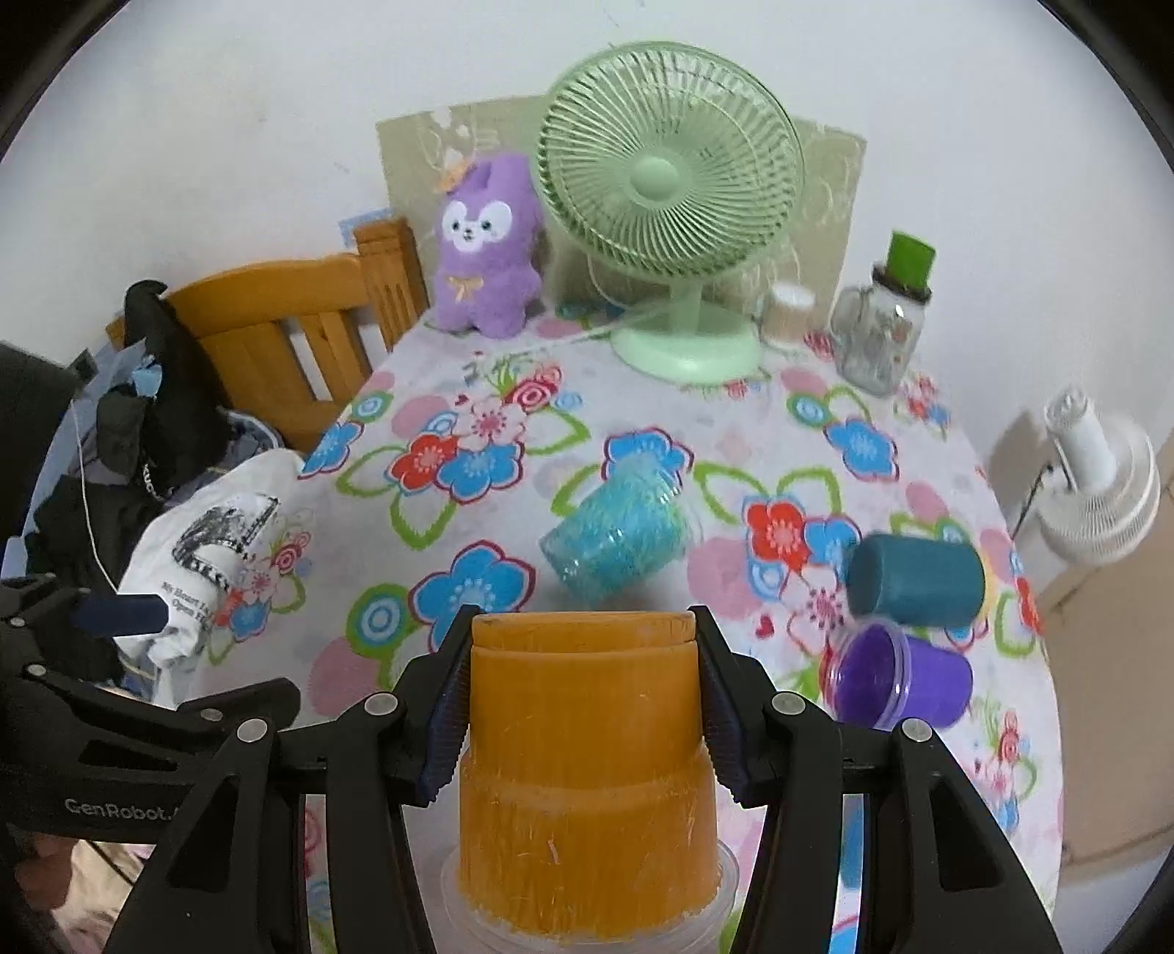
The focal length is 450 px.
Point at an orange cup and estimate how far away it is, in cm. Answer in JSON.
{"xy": [588, 764], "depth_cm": 7.6}
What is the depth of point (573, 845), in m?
0.07
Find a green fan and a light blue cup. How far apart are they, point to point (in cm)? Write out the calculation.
Green fan: at (668, 213), depth ≈ 28.3 cm
Light blue cup: at (617, 533), depth ≈ 25.3 cm
Gap across the image ≈ 23.6 cm
Depth gap = 28.3 − 25.3 = 3.0 cm
Distance = √(gap across the image² + depth gap²) = √(23.6² + 3.0²) = 23.8 cm
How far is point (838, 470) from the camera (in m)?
0.36
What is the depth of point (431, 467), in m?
0.37
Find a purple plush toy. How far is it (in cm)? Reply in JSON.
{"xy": [489, 246], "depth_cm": 43.4}
